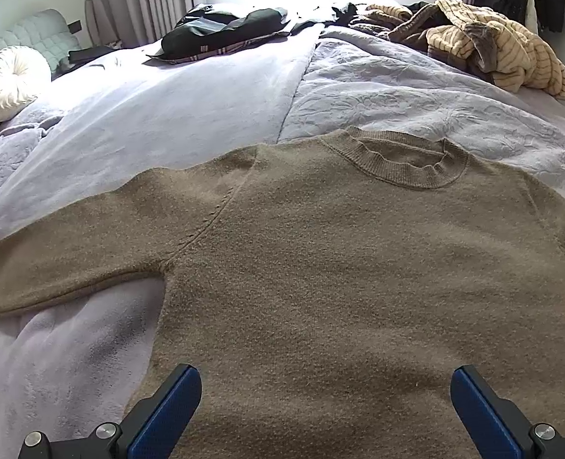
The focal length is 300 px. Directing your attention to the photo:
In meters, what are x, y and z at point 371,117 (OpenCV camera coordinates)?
(0.116, -0.158, 0.383)

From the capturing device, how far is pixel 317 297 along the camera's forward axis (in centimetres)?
21.1

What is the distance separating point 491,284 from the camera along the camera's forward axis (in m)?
0.20

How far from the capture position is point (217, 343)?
194 millimetres

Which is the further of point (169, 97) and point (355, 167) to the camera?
point (169, 97)

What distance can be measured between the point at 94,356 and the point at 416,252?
28.0 centimetres

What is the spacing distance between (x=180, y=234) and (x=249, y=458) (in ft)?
0.61

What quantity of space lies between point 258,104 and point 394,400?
1.393 feet

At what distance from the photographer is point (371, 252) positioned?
0.23 metres

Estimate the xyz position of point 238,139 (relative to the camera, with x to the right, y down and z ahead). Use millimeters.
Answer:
(-59, -117, 377)

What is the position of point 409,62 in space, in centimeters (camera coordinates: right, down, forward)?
(25.6, -38.0, 54.6)

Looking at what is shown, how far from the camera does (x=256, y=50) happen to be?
0.63 meters

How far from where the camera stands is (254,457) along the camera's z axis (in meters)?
0.14

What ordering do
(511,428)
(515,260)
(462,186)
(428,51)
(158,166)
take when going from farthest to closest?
(428,51) → (158,166) → (462,186) → (515,260) → (511,428)

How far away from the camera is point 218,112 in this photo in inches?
16.79

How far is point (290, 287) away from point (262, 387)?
7.6cm

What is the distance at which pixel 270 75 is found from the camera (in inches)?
20.23

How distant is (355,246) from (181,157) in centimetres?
24.5

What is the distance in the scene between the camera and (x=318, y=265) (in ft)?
0.75

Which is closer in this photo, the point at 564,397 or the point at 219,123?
the point at 564,397

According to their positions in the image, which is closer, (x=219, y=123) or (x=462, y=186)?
(x=462, y=186)

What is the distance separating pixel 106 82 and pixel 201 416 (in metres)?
0.86

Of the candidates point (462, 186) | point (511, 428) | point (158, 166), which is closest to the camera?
point (511, 428)
